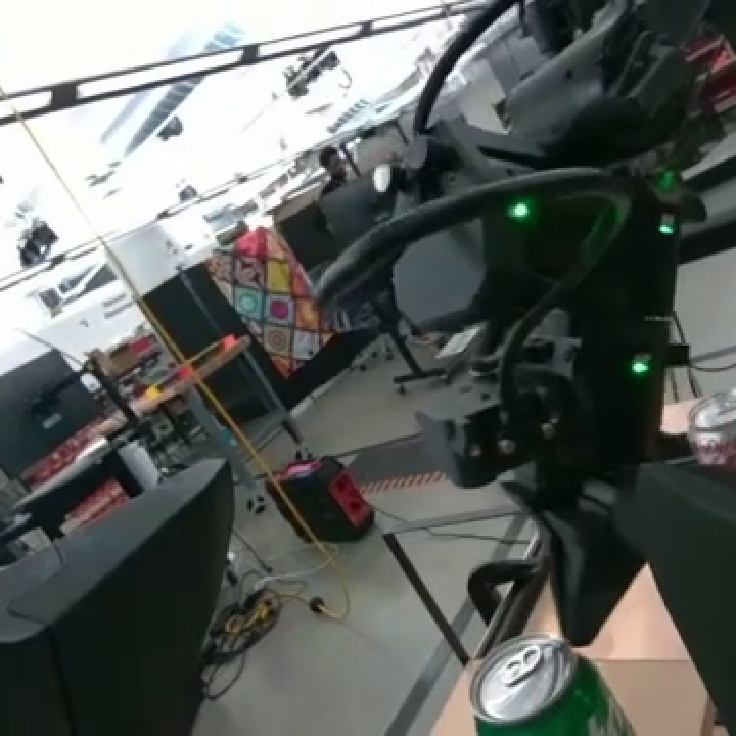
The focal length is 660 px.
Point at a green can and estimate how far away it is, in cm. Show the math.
Pixel: (540, 696)
Edge pixels: (471, 684), (604, 684)
Span in pixels = 604 - 471 = 133 px
Physical span ≈ 6.4 cm
Depth = focal length * physical span / span in pixels = 660 * 6.4 / 133 = 31.8 cm
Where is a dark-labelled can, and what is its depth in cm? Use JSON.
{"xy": [734, 432], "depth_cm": 49.9}
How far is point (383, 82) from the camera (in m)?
5.14
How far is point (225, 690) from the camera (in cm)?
254.3
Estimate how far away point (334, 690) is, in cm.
216.5
